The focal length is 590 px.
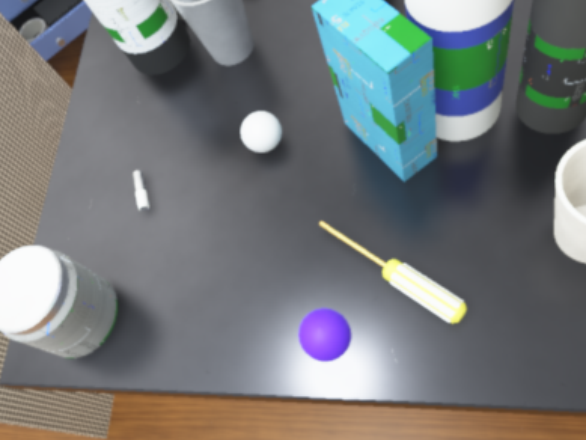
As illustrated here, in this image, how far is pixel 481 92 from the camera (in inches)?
19.24

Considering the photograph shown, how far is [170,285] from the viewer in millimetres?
560

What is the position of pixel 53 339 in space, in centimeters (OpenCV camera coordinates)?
(-20.4, 10.2, 49.4)

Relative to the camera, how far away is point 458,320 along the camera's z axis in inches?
18.80

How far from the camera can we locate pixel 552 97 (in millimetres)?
487

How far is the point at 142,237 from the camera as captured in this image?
58.9 cm

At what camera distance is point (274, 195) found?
1.881ft

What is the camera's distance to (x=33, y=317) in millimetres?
468

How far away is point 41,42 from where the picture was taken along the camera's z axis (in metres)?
1.706

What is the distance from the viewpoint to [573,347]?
462 mm

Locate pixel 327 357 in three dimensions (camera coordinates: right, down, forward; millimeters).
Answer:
(26, 108, 471)

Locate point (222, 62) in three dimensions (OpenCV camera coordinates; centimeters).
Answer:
(-8.0, -17.5, 65.0)
